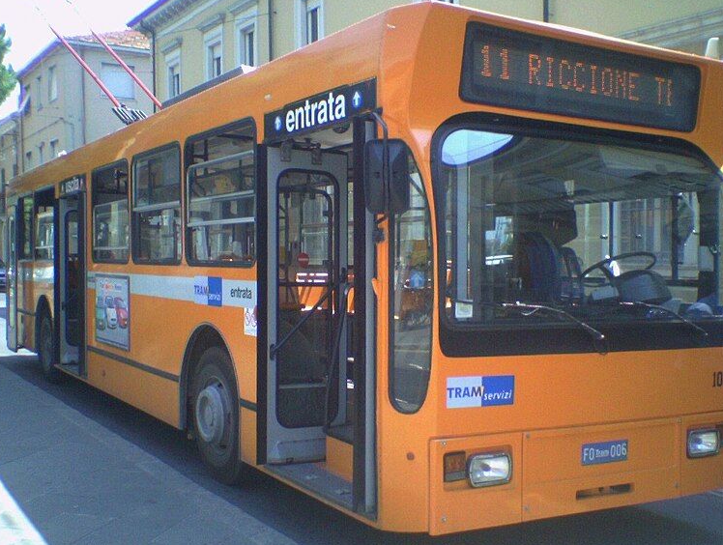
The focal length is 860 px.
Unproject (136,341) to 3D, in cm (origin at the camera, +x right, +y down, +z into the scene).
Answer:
(-202, 62, 778)

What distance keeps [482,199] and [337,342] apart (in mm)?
1498

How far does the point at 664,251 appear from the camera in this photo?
482 centimetres

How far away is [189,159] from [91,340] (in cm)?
323

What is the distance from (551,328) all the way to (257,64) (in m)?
18.2

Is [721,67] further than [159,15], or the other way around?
[159,15]

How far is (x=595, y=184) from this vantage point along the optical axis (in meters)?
4.64

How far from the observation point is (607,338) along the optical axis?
4.48 metres

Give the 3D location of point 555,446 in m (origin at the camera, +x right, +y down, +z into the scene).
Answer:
(0.98, 0.88, 4.36)

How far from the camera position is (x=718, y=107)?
5.03 meters

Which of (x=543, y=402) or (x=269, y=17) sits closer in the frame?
(x=543, y=402)

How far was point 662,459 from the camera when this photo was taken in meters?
4.68

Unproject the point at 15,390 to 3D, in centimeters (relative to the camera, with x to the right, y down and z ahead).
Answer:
(-414, 142, 1040)

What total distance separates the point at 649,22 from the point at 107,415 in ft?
29.3

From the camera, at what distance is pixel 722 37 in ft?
36.8

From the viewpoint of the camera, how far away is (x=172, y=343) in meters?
7.00

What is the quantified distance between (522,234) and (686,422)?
146cm

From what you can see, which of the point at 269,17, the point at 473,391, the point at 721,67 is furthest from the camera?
the point at 269,17

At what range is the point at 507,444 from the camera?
4.23 metres

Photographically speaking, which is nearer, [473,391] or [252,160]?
[473,391]

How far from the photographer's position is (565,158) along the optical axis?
4536mm

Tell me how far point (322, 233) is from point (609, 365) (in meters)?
2.19

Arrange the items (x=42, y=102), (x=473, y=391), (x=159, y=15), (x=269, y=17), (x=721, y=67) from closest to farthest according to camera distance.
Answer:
(x=473, y=391) < (x=721, y=67) < (x=269, y=17) < (x=159, y=15) < (x=42, y=102)
